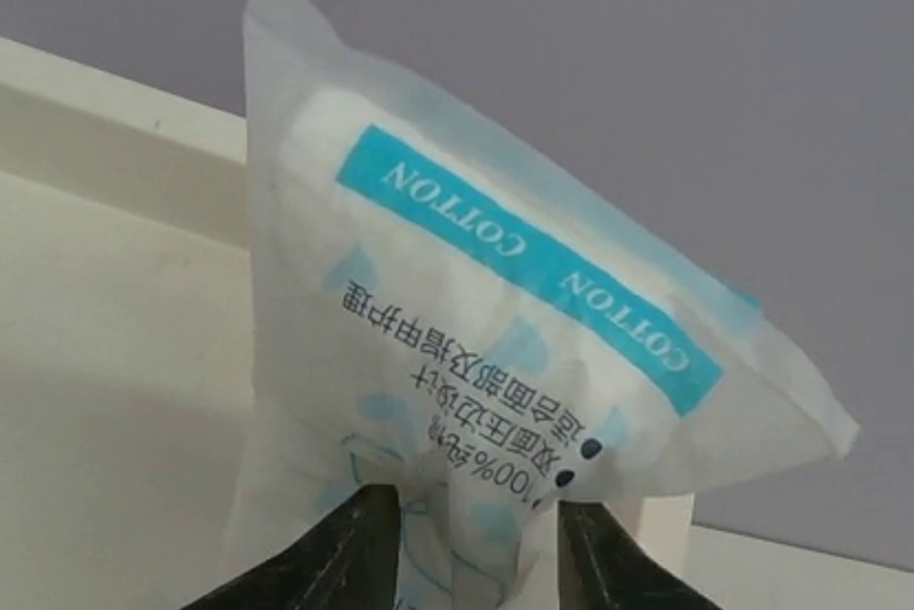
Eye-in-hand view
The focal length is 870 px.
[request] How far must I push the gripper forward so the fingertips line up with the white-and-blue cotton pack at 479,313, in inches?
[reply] ~0.3 in.
